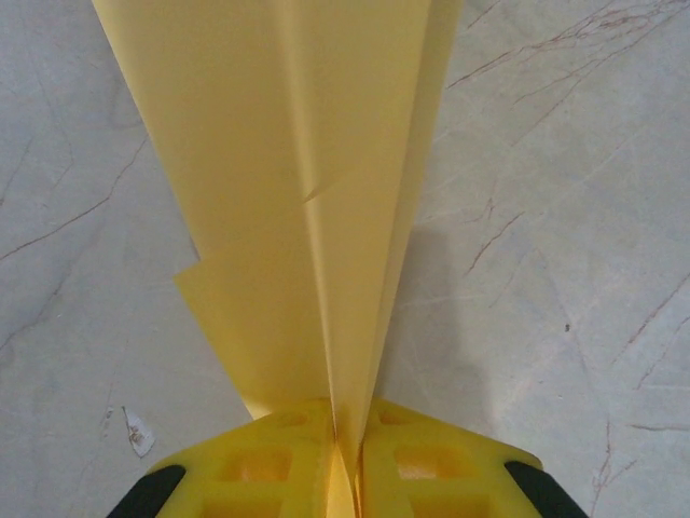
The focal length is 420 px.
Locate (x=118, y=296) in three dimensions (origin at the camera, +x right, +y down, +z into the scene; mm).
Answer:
(-51, 8, 97)

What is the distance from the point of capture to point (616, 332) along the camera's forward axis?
0.10 meters

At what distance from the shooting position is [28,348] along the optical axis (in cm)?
9.7

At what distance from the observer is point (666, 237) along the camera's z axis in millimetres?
96

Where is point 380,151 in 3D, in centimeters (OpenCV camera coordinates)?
(0.9, -2.5, 9.7)

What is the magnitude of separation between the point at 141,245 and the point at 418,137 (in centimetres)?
6.9

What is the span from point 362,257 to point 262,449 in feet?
0.15

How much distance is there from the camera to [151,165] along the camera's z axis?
0.10 metres

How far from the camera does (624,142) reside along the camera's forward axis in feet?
0.32

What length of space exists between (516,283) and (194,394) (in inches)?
3.05

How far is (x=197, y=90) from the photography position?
97 millimetres

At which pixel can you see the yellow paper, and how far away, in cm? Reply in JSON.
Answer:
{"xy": [292, 194], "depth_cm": 9.5}

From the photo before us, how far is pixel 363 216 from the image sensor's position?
9.6 cm

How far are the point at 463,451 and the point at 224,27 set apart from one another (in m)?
0.10

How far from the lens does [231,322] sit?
9.6 cm
